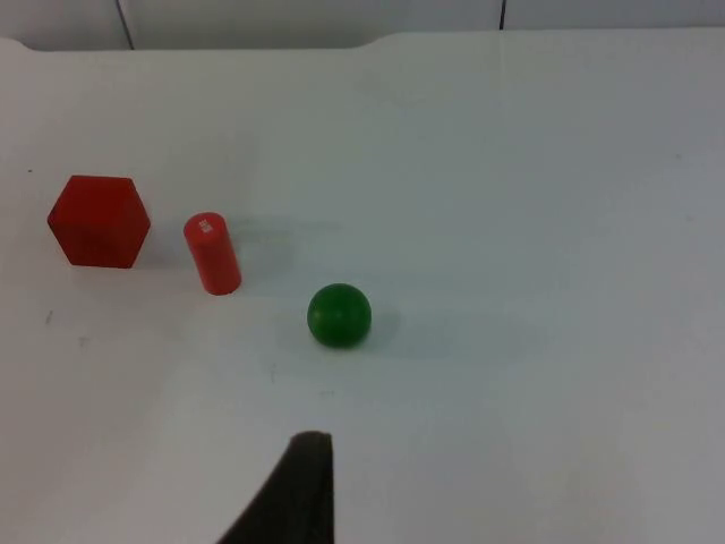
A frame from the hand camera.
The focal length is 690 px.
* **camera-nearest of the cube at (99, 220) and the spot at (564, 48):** The cube at (99, 220).
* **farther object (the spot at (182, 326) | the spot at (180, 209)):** The spot at (180, 209).
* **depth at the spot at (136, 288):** 51.9 centimetres.
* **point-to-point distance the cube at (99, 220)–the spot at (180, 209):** 8.8 centimetres.
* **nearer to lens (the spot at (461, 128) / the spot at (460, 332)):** The spot at (460, 332).
